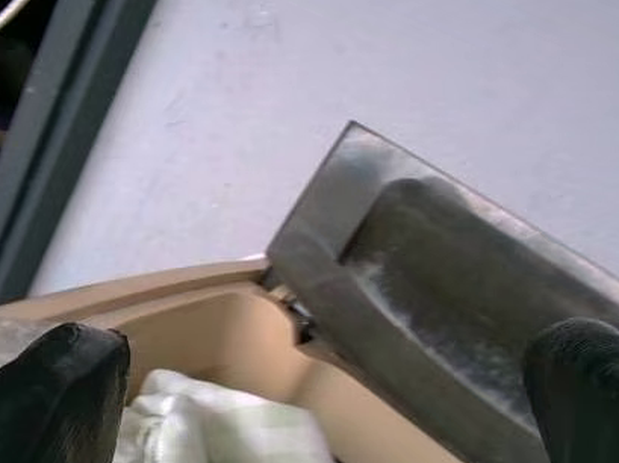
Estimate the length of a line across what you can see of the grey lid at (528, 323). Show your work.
True size ≈ 17.1 cm
Edge pixels: (449, 449), (574, 252)
Size in the image = √((574 − 449)² + (449 − 252)²) = 233 px
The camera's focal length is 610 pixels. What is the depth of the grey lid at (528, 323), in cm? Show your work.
Distance = focal length × true size ÷ size in the image = 610 × 17.1 ÷ 233 = 44.8 cm
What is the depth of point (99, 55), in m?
0.712
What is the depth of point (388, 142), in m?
0.461
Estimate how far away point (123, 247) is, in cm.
75.9
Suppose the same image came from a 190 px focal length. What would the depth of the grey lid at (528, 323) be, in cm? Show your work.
Distance = focal length × true size ÷ size in the image = 190 × 17.1 ÷ 233 = 13.9 cm
